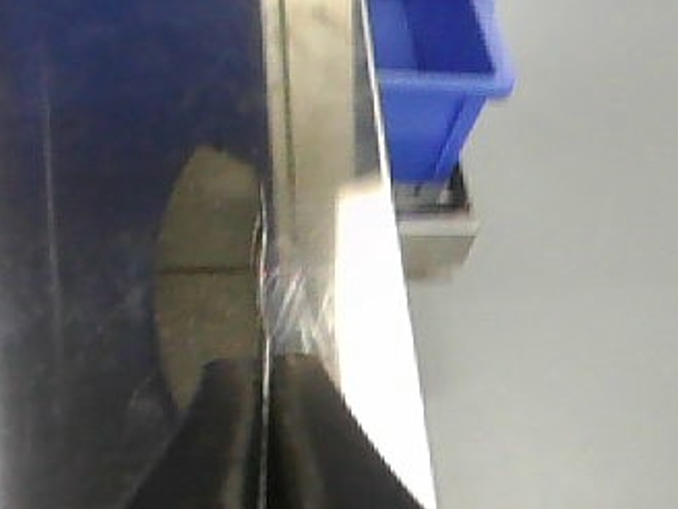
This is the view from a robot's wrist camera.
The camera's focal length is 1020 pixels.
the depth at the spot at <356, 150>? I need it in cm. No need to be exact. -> About 38 cm.
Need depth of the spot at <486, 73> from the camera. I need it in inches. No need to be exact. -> About 39 in.
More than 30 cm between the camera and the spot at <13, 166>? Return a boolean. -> True
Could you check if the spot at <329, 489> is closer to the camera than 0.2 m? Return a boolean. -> True
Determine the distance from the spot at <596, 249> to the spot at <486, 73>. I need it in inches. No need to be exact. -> About 15 in.
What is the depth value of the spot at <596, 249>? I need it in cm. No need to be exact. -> About 129 cm.
